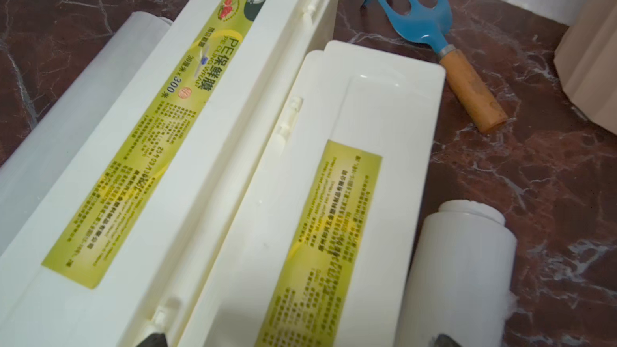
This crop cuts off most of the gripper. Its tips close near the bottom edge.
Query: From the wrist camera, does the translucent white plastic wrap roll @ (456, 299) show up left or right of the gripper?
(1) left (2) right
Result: (2) right
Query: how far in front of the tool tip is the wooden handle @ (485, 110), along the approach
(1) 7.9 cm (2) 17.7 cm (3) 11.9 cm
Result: (2) 17.7 cm
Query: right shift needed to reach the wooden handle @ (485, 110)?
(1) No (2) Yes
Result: (2) Yes
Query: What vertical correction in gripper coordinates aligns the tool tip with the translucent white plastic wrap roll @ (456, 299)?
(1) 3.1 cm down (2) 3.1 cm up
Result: (1) 3.1 cm down
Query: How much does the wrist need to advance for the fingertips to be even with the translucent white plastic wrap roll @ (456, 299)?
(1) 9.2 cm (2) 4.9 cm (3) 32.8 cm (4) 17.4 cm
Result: (2) 4.9 cm
